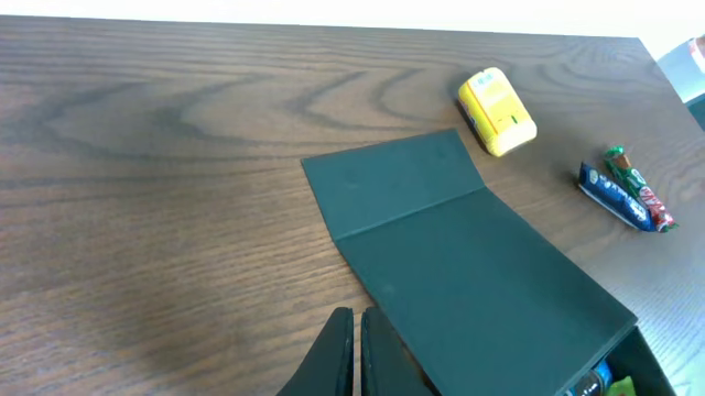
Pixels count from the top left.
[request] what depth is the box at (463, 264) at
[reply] 30.7 centimeters
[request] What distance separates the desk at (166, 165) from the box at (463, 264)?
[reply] 25.2 centimeters
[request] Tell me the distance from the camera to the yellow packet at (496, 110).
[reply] 40.1 centimeters
